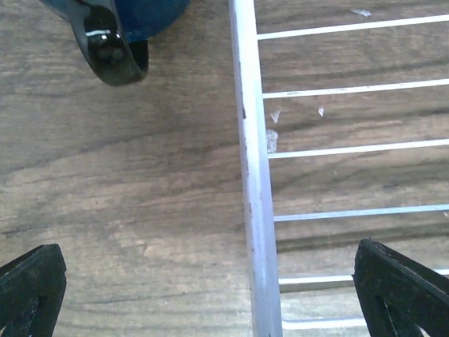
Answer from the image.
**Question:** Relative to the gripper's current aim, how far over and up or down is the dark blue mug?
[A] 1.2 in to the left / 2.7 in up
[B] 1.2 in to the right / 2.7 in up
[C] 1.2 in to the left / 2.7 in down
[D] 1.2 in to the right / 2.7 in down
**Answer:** A

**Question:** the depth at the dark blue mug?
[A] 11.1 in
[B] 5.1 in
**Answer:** B

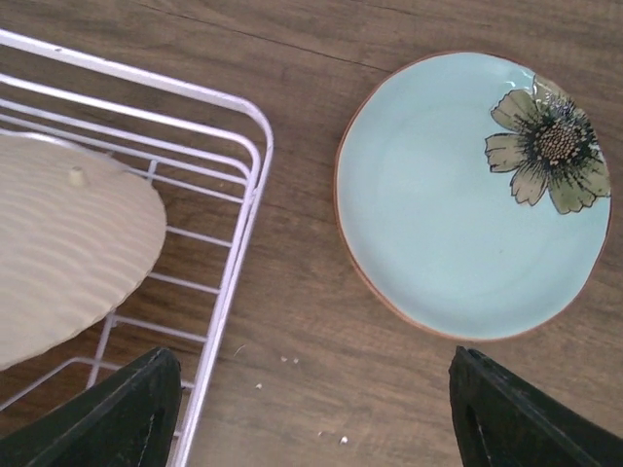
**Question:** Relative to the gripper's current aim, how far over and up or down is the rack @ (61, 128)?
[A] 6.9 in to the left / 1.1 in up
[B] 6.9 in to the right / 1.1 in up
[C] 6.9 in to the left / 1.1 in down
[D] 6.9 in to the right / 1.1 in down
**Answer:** A

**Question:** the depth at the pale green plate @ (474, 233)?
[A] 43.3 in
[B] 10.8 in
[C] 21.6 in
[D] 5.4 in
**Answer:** B

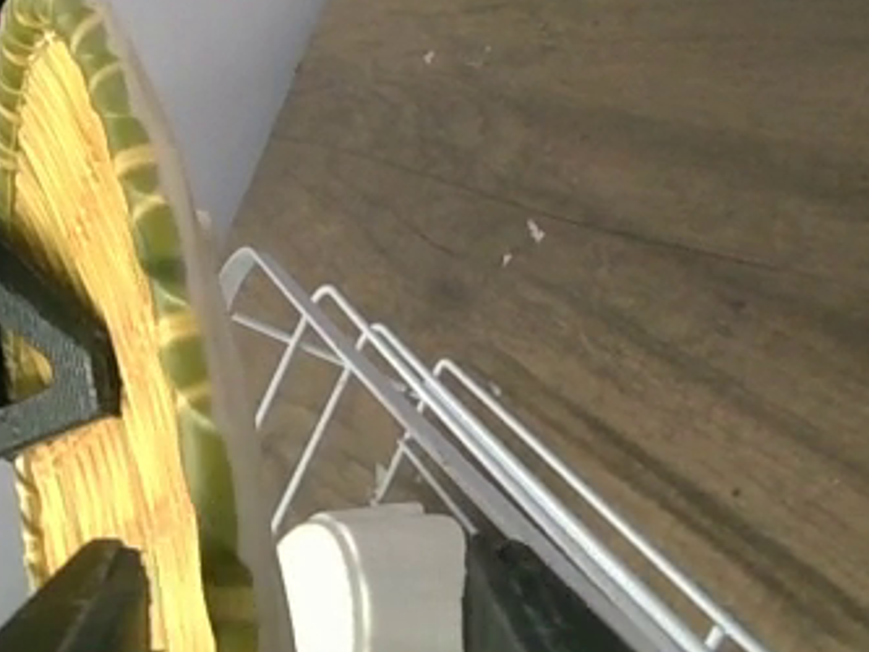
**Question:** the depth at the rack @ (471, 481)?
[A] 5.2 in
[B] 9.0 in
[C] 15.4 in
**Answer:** C

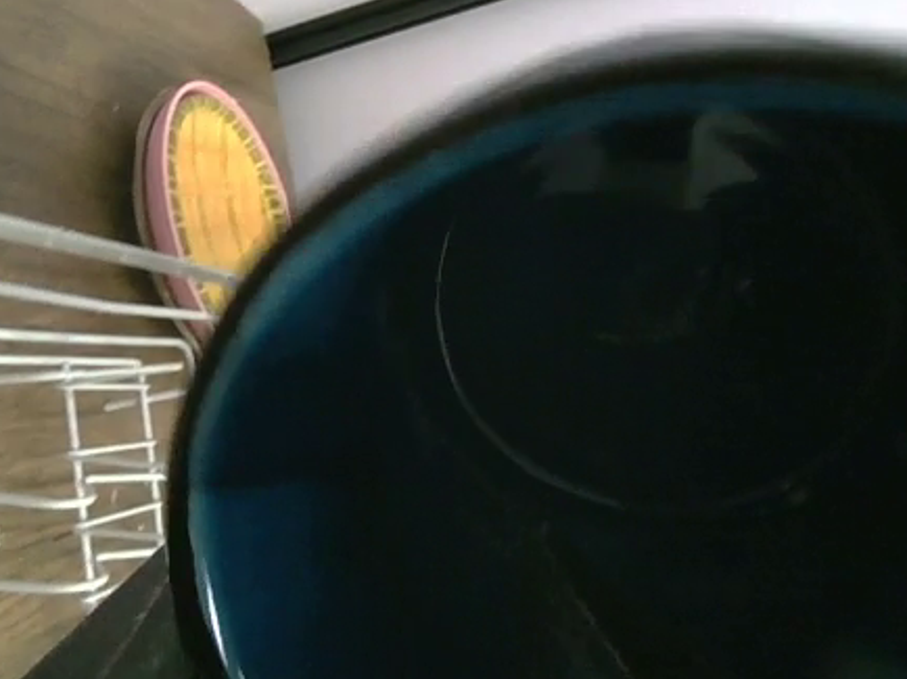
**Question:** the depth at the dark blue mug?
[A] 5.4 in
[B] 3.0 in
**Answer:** A

